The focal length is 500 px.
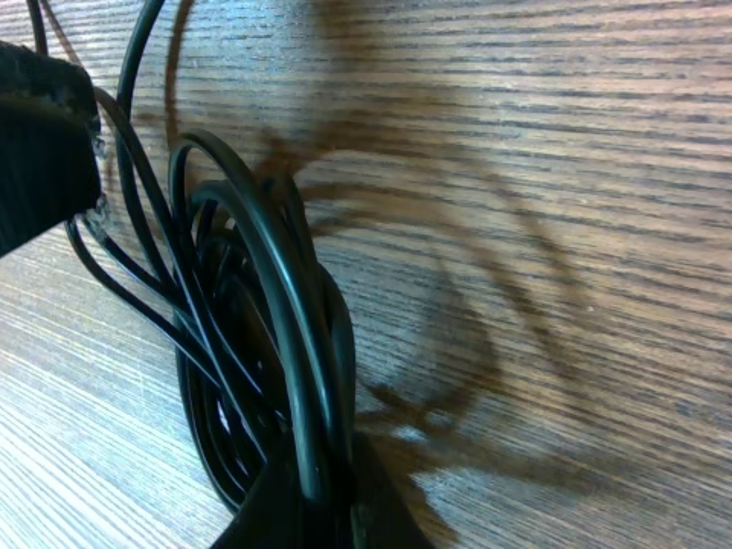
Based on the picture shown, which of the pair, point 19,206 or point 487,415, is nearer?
point 19,206

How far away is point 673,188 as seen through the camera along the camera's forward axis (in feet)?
0.278

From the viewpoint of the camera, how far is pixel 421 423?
4.60 inches

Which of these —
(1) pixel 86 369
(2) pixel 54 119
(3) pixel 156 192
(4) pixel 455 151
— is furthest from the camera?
(1) pixel 86 369

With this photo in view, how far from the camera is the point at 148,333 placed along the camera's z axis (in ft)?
0.531

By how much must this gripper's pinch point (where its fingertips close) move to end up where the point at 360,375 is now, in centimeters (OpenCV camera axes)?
(0.6, -1.0, 2.8)

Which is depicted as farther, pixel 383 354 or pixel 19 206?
pixel 383 354

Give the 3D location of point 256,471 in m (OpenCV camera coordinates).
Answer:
(-0.029, 0.052, 0.129)

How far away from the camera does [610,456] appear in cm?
9.8

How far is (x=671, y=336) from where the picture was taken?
89 millimetres

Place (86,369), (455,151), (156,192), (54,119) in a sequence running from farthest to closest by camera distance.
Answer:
1. (86,369)
2. (156,192)
3. (455,151)
4. (54,119)

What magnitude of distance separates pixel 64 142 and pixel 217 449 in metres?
0.092

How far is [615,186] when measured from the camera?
89 mm

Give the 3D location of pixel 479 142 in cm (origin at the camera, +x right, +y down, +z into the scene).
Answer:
(2.2, -2.6, 9.8)

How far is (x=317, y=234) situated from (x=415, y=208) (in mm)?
26

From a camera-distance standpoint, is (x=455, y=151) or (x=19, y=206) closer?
(x=19, y=206)

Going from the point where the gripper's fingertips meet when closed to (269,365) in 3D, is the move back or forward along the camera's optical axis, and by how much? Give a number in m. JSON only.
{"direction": "forward", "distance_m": 0.034}

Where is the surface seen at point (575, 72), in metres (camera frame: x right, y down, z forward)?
(0.036, -0.035, 0.088)

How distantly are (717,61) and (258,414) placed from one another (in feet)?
0.373

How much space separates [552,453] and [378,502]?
5.3 cm

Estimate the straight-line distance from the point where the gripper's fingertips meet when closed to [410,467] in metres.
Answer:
0.034

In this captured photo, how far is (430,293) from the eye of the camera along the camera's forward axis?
0.358 feet

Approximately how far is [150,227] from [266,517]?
11.3cm

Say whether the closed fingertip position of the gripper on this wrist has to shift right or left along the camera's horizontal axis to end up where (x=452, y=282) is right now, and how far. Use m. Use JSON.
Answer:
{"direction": "right", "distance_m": 0.026}

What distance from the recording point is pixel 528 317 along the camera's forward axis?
3.95 inches

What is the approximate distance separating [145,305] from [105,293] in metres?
0.026

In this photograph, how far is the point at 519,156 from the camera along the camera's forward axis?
95 mm
